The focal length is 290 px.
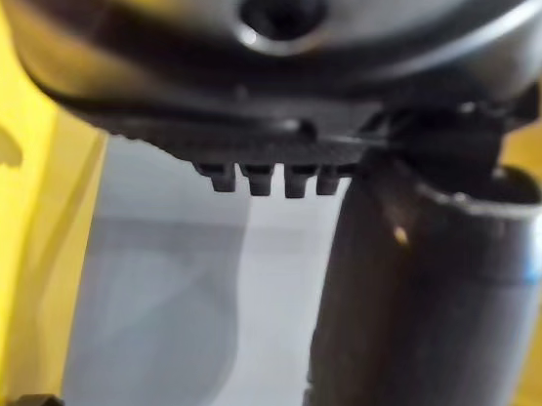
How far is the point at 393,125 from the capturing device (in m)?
0.054

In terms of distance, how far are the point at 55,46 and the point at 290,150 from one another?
0.043 meters

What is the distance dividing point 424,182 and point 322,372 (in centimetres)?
5.3

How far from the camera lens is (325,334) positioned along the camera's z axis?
7.0cm

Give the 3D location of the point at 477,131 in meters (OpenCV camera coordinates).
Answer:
(0.038, -0.013, 0.053)

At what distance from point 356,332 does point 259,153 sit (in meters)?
0.045

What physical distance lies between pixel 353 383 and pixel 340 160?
50 mm

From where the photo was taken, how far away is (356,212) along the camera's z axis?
6.3 cm

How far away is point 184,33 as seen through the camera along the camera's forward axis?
0.148ft

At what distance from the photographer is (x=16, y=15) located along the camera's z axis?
4.6 cm

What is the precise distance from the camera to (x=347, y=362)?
0.063 m

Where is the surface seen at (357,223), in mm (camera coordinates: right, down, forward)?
(19, 5, 62)

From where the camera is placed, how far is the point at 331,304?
0.068m

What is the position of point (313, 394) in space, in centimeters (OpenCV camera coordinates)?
(1.2, 5.2, 7.6)

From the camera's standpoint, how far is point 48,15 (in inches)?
1.79

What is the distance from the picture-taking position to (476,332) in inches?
1.88

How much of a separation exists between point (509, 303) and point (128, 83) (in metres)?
0.072

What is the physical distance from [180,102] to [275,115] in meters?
0.016
